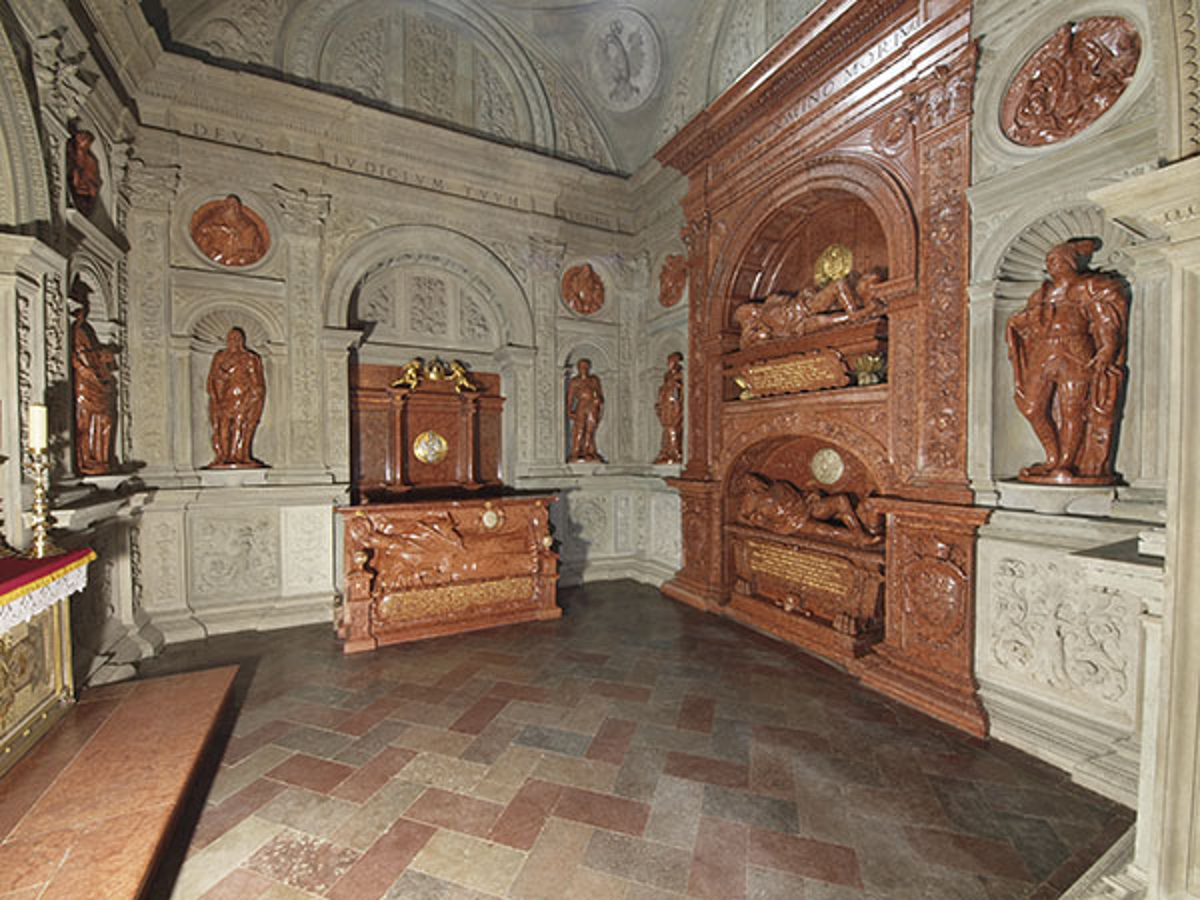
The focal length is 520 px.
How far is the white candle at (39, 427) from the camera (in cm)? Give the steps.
Edges: (38, 403), (38, 450)
Actual span: about 25.0 cm
Span in pixels = 450 - 403 = 47 px
Depth = focal length * actual span / span in pixels = 520 * 25.0 / 47 = 276.6 cm
